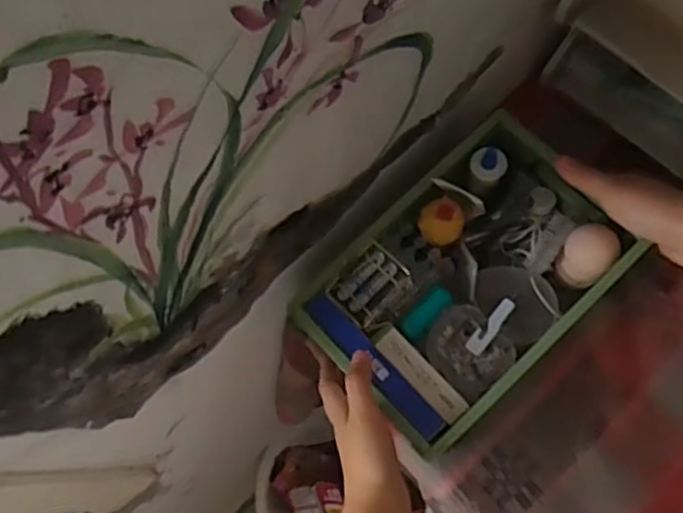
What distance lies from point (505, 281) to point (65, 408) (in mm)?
350

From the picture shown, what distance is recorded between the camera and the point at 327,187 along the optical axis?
0.490 metres

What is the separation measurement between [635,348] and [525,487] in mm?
155

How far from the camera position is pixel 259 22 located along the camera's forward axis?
11.46 inches

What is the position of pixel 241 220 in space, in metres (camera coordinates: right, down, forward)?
(-0.065, -0.024, 0.427)

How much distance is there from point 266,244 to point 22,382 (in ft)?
0.605

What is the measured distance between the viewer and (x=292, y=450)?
1036 mm

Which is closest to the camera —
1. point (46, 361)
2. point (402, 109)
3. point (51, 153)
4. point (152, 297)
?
point (51, 153)

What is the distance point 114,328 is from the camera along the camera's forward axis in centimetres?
39.5

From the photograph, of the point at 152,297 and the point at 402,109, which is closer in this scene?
the point at 152,297

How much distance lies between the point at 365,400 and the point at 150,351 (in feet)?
0.513

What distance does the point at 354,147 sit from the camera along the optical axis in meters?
0.478

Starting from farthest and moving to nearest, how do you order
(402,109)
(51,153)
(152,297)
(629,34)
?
(629,34)
(402,109)
(152,297)
(51,153)

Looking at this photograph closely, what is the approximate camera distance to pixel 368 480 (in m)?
0.459

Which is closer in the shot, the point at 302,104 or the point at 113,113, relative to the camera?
the point at 113,113

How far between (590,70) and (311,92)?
377 millimetres

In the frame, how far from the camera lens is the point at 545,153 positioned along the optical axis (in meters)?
0.542

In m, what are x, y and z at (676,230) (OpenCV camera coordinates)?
(0.227, -0.018, 0.447)

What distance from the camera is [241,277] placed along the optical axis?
0.486m

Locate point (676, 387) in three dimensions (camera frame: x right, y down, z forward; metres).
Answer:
(0.288, 0.112, 0.568)

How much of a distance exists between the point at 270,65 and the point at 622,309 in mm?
419

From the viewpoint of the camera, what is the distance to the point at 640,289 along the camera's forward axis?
596 millimetres
